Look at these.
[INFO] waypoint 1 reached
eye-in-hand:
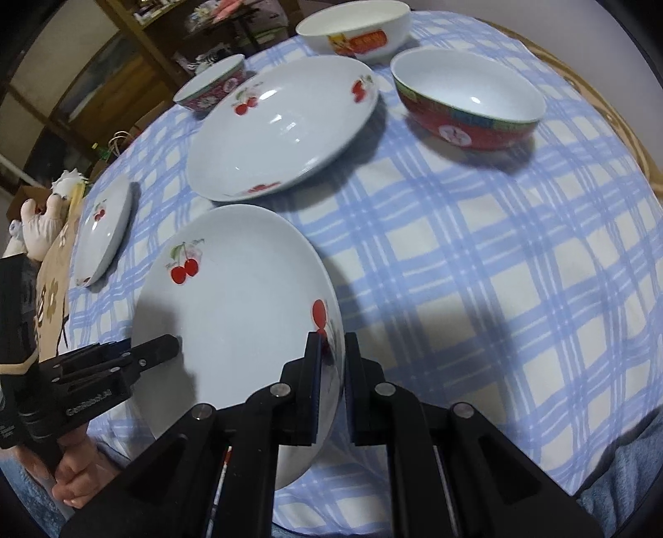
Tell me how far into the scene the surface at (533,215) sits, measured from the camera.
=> 12.1 cm
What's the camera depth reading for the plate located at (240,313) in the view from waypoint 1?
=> 16.1 cm
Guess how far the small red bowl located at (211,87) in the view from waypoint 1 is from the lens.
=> 22.3 cm
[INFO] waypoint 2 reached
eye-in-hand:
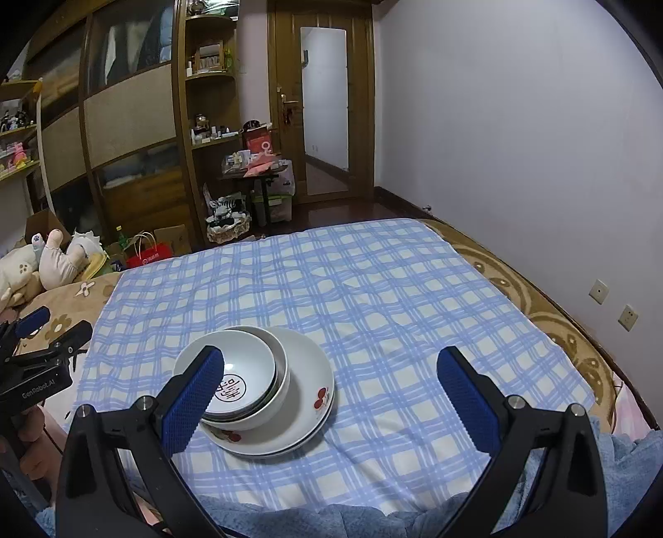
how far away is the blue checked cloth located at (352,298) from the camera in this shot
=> 44.2 cm
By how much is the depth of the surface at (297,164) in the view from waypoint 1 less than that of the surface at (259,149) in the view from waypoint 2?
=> 148.8 cm
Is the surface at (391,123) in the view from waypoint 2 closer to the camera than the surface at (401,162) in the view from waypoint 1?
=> no
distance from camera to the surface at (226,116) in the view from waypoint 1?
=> 22.3 cm
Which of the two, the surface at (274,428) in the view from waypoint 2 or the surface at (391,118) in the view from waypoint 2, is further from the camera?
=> the surface at (391,118) in the view from waypoint 2
